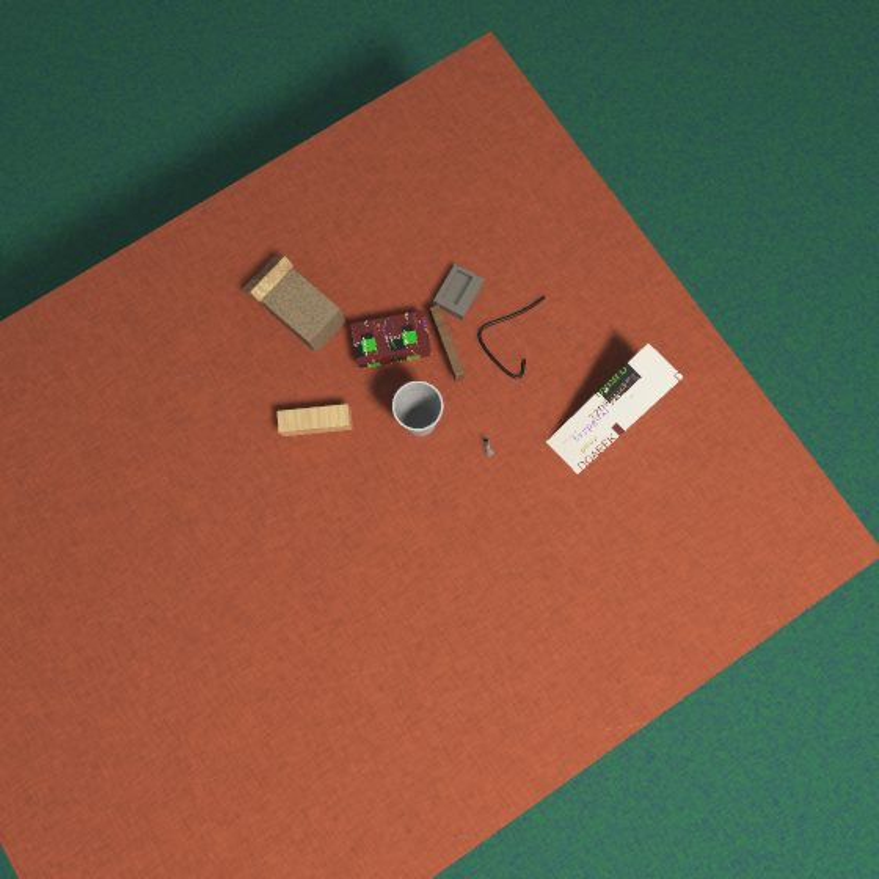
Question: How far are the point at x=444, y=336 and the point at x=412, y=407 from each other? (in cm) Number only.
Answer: 12

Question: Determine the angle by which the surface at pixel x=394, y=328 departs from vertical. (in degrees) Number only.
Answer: 90

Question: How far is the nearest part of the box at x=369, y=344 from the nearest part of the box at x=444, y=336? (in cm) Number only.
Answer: 1

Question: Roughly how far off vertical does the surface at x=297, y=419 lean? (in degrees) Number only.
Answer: 90

